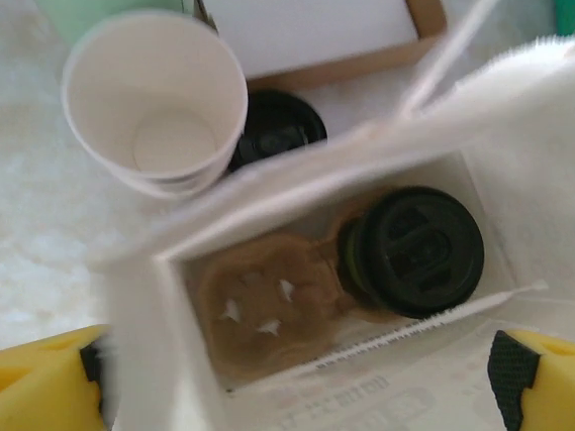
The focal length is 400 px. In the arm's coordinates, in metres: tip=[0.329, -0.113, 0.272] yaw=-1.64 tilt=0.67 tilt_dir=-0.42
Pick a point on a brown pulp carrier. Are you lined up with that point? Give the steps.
Brown pulp carrier: at (258, 305)
Spot straight below the gripper: (231, 293)
Offset right in the image ≈ 0.021 m
Offset up in the image ≈ -0.009 m
Image right, in the arm's axes = (cos(yaw), sin(yaw)) = (cos(-1.64), sin(-1.64)) = (-0.069, -0.998)
Image up, in the arm's axes = (-sin(yaw), cos(yaw)) = (0.998, -0.069)
Move = offset right × image right + offset up × image up = 0.021 × (-0.069, -0.998) + (-0.009) × (0.998, -0.069) = (-0.010, -0.020) m
Target = tip + move = (0.329, -0.113) + (-0.010, -0.020) = (0.319, -0.133) m
Distance to move = √((-0.010)² + (-0.020)²) = 0.022 m
Lined up (within 0.02 m)? 0.022 ≥ 0.02, so no
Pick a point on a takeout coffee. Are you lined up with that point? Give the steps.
Takeout coffee: at (419, 251)
Spot straight below the gripper: (231, 293)
Offset right in the image ≈ 0.117 m
Offset up in the image ≈ 0.031 m
Image right, in the arm's axes = (cos(yaw), sin(yaw)) = (cos(-1.64), sin(-1.64)) = (-0.069, -0.998)
Image up, in the arm's axes = (-sin(yaw), cos(yaw)) = (0.998, -0.069)
Move = offset right × image right + offset up × image up = 0.117 × (-0.069, -0.998) + 0.031 × (0.998, -0.069) = (0.023, -0.119) m
Target = tip + move = (0.329, -0.113) + (0.023, -0.119) = (0.352, -0.232) m
Distance to move = √(0.023² + (-0.119)²) = 0.121 m
Lined up (within 0.02 m)? 0.121 ≥ 0.02, so no
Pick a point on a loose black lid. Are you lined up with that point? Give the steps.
Loose black lid: at (283, 123)
Spot straight below the gripper: (231, 293)
Offset right in the image ≈ 0.040 m
Offset up in the image ≈ 0.146 m
Image right, in the arm's axes = (cos(yaw), sin(yaw)) = (cos(-1.64), sin(-1.64)) = (-0.069, -0.998)
Image up, in the arm's axes = (-sin(yaw), cos(yaw)) = (0.998, -0.069)
Move = offset right × image right + offset up × image up = 0.040 × (-0.069, -0.998) + 0.146 × (0.998, -0.069) = (0.143, -0.050) m
Target = tip + move = (0.329, -0.113) + (0.143, -0.050) = (0.472, -0.163) m
Distance to move = √(0.143² + (-0.050)²) = 0.151 m
Lined up (within 0.02 m)? 0.151 ≥ 0.02, so no
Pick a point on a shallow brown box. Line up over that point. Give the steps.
Shallow brown box: at (426, 19)
Spot straight below the gripper: (231, 293)
Offset right in the image ≈ 0.179 m
Offset up in the image ≈ 0.264 m
Image right, in the arm's axes = (cos(yaw), sin(yaw)) = (cos(-1.64), sin(-1.64)) = (-0.069, -0.998)
Image up, in the arm's axes = (-sin(yaw), cos(yaw)) = (0.998, -0.069)
Move = offset right × image right + offset up × image up = 0.179 × (-0.069, -0.998) + 0.264 × (0.998, -0.069) = (0.251, -0.197) m
Target = tip + move = (0.329, -0.113) + (0.251, -0.197) = (0.580, -0.310) m
Distance to move = √(0.251² + (-0.197)²) = 0.319 m
Already lined up (within 0.02 m)? 0.319 ≥ 0.02, so no
